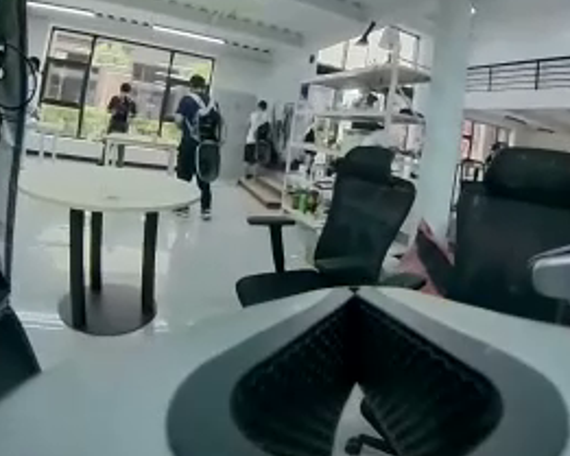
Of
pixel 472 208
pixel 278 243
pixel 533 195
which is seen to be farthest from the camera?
pixel 278 243

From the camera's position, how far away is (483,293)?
1.014m

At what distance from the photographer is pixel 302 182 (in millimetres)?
4010

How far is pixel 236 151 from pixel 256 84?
4.144ft

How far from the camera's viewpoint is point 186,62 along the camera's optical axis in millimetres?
5121

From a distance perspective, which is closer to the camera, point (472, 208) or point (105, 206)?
point (472, 208)

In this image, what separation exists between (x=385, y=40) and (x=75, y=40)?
5552 mm

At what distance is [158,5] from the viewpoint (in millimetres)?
4269

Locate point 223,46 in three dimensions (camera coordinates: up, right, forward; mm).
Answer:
(3048, -1157, 5126)

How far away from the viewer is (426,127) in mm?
2687

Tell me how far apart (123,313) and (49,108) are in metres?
5.341

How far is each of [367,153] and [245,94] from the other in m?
4.541

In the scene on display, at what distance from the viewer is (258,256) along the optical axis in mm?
3219

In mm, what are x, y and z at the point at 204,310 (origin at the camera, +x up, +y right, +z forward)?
(-539, -517, 2194)

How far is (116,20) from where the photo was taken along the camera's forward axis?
15.349 feet

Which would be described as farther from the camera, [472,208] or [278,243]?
[278,243]

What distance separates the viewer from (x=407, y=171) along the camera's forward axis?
3.166 metres

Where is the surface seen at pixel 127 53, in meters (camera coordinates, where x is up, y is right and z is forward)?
(2.827, -2.837, 5.002)

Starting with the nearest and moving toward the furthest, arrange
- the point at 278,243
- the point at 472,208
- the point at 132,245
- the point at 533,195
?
1. the point at 533,195
2. the point at 472,208
3. the point at 278,243
4. the point at 132,245

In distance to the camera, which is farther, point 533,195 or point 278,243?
point 278,243

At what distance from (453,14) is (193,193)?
2662mm

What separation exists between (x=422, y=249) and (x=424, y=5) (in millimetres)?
2500

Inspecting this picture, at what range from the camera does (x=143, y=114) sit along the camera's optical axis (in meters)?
5.414
